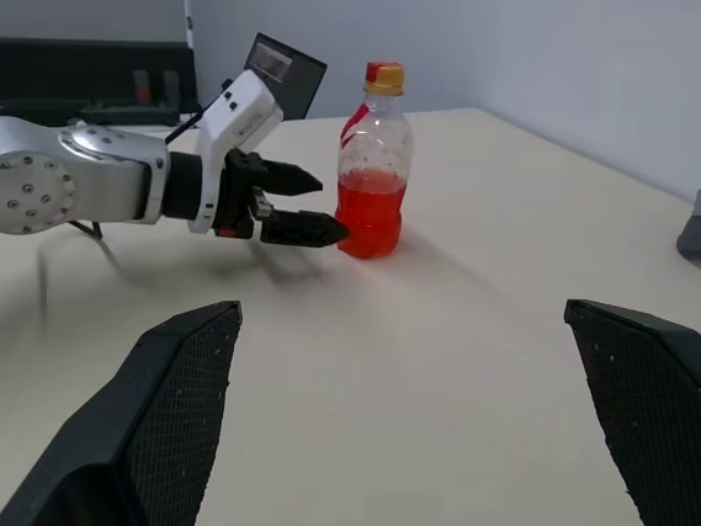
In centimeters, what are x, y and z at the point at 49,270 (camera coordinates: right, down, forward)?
(-23.2, 0.6, 37.6)

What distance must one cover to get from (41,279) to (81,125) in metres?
0.127

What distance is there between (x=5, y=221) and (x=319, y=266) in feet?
0.723

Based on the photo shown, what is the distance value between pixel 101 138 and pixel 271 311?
0.160 meters

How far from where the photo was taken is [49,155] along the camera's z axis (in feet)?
0.920

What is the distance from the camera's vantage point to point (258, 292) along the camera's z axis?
376 millimetres

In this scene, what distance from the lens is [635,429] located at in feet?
0.253

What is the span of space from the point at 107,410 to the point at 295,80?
0.882 meters

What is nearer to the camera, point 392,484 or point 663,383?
point 663,383

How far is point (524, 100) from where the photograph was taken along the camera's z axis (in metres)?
0.792

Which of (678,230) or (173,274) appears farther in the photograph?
(678,230)

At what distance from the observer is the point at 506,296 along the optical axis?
0.397 meters

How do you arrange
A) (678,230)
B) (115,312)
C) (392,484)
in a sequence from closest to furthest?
1. (392,484)
2. (115,312)
3. (678,230)

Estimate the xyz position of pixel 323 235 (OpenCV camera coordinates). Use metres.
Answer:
(-0.021, -0.021, 0.387)

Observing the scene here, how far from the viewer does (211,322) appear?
3.41 inches

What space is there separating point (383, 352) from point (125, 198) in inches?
7.83

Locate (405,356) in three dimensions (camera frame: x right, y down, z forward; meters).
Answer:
(0.038, 0.064, 0.329)

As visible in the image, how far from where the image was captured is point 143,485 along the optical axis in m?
0.061

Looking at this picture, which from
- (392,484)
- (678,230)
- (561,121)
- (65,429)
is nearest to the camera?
(65,429)

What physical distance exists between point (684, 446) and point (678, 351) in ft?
0.044

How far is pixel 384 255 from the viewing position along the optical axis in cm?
43.6

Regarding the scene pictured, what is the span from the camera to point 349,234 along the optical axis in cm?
40.9
